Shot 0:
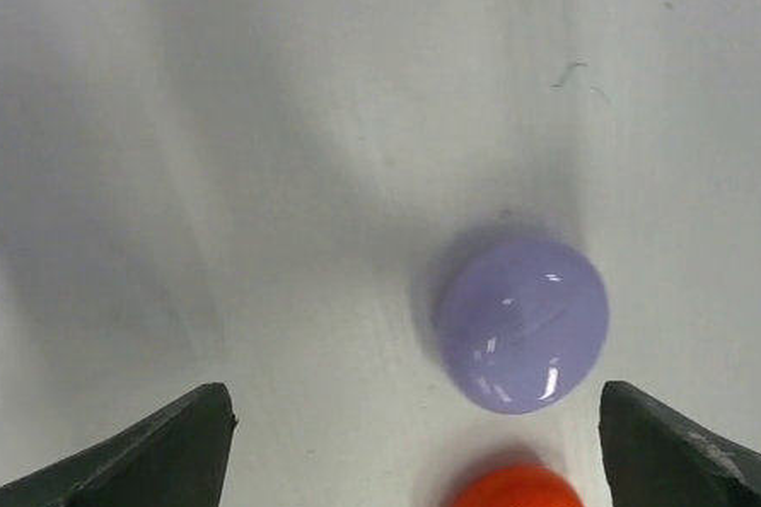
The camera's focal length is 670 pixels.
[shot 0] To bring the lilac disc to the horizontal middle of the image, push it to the left.
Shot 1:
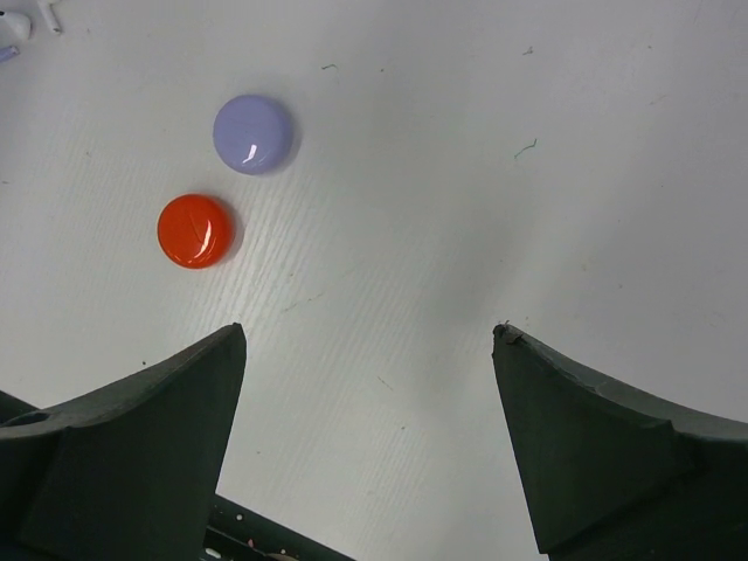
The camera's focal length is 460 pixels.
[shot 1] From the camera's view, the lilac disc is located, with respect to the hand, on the left.
